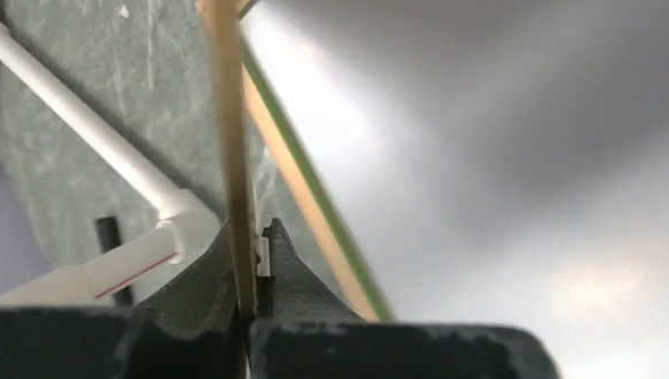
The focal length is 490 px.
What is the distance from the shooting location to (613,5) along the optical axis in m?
0.22

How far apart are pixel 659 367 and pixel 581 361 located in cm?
3.2

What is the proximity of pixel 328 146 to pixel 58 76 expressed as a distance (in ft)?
1.04

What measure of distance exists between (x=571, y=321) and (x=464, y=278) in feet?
0.18

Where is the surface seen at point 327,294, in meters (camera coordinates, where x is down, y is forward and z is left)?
(0.019, 0.089, 0.002)

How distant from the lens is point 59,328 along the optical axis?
0.106 feet

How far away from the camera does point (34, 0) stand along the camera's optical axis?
0.45 m

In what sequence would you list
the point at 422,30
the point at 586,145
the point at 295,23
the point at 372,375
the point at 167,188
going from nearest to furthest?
the point at 372,375 < the point at 586,145 < the point at 422,30 < the point at 295,23 < the point at 167,188

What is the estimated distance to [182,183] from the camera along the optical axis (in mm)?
402

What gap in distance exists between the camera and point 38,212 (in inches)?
21.66

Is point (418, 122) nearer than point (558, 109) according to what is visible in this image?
No

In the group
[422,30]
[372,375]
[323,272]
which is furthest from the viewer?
[323,272]

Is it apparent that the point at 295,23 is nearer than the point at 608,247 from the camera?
No

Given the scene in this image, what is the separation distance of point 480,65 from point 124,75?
0.30m

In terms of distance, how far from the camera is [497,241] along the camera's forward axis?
27.8cm

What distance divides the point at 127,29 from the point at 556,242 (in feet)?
1.15

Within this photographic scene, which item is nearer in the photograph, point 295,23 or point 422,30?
point 422,30

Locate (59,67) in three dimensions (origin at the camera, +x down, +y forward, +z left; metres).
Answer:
(-0.121, 0.456, 0.273)

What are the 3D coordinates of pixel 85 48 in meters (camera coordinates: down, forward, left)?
(-0.130, 0.427, 0.230)

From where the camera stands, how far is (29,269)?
0.57 meters

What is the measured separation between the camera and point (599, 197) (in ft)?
0.81

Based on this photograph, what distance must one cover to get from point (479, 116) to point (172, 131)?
246mm

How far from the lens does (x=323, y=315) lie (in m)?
0.08
